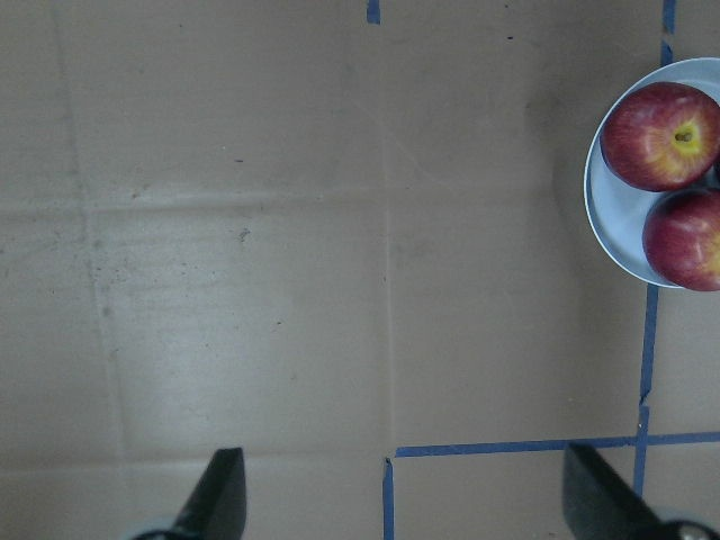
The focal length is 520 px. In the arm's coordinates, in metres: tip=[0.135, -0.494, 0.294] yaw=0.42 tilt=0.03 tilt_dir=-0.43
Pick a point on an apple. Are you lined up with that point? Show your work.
Apple: at (660, 134)
Where the gripper would land: (372, 295)
Offset right in the picture ≈ 0.201 m
Offset up in the picture ≈ 0.124 m
Picture right, in the arm's axes = (cos(yaw), sin(yaw)) = (cos(0.42), sin(0.42)) = (0.913, 0.408)
Picture up, in the arm's axes = (-sin(yaw), cos(yaw)) = (-0.408, 0.913)
Move = offset right · picture right + offset up · picture up = 0.201 · (0.913, 0.408) + 0.124 · (-0.408, 0.913) = (0.133, 0.195) m
New position = tip + move = (0.135, -0.494) + (0.133, 0.195) = (0.268, -0.299) m
Distance to move = √(0.133² + 0.195²) = 0.236 m
Lined up (within 0.02 m)? 0.236 ≥ 0.02, so no
